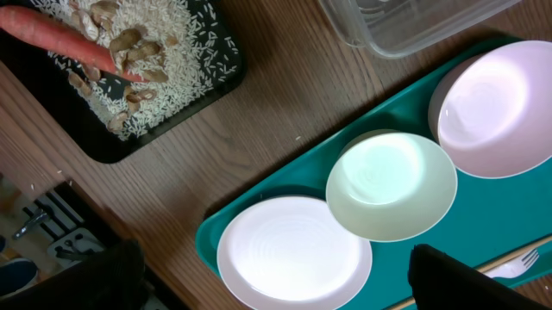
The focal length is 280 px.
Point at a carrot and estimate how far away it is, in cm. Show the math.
Location: (29, 25)
Opposite edges: (54, 52), (64, 26)
Apparent size = sqrt((64 - 54)**2 + (52 - 26)**2) = 28 px
Real size ~ 2.6 cm
Distance = focal length * real size / apparent size = 280 * 2.6 / 28 = 26.0 cm
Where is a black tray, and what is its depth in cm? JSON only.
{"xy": [43, 77], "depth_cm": 27.7}
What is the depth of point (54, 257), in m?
0.343
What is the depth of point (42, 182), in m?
0.333
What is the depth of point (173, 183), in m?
0.329
